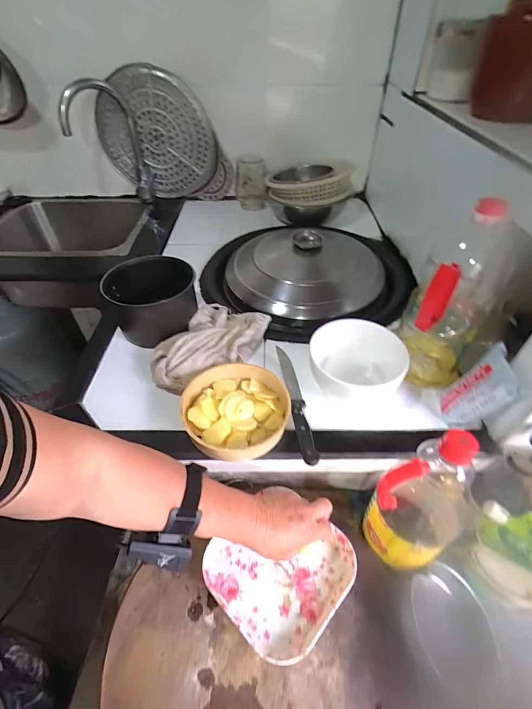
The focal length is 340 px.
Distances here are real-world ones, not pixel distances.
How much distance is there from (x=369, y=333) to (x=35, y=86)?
1.162 meters

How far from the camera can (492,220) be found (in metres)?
0.413

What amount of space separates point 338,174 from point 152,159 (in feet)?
1.908

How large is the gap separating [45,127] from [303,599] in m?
1.375

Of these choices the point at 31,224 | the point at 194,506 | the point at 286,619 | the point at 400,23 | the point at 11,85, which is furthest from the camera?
the point at 400,23

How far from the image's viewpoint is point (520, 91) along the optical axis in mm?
572

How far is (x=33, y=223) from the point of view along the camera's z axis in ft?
3.711

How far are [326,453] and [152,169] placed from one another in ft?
3.427

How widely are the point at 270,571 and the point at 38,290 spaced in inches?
39.12

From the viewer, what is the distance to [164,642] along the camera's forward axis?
0.417 metres

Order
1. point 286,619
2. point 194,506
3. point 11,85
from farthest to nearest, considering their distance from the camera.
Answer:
point 11,85
point 286,619
point 194,506

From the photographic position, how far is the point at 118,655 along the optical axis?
40.7 cm

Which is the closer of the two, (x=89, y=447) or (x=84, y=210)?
(x=89, y=447)

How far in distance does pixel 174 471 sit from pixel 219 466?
0.464 ft

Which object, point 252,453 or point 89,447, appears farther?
point 252,453

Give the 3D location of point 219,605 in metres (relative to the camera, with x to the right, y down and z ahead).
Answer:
(-0.060, 0.323, 0.433)

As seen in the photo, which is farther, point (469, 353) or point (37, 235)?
point (37, 235)

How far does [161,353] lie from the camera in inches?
23.09

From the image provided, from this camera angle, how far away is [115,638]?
418 millimetres

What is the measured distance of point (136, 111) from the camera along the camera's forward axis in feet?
3.102

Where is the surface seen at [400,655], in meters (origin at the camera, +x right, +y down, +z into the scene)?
(0.165, 0.372, 0.415)

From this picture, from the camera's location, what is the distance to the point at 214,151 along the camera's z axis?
101.5cm

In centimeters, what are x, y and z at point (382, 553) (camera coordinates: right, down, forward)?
(17.0, 29.2, 49.3)
